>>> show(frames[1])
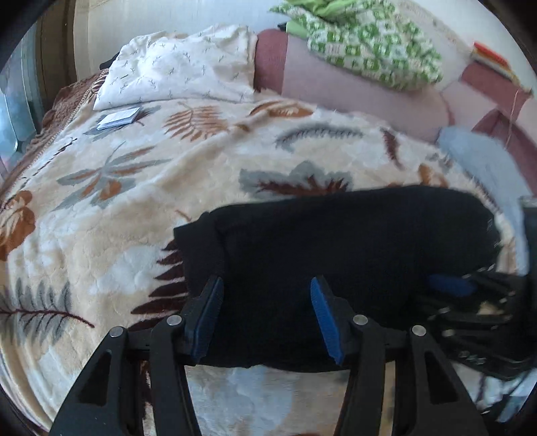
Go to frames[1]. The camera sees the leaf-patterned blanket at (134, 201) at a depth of 16.5 centimeters.
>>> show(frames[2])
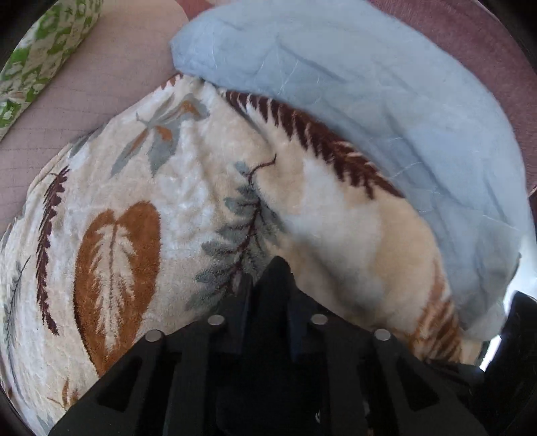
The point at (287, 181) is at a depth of 15.7 centimeters.
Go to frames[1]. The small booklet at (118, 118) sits 28.4 centimeters from the camera.
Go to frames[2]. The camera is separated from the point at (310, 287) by 15.1 centimeters.
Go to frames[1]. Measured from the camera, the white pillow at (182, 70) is 32.2 centimeters away.
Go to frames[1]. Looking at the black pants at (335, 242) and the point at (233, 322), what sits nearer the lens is the point at (233, 322).
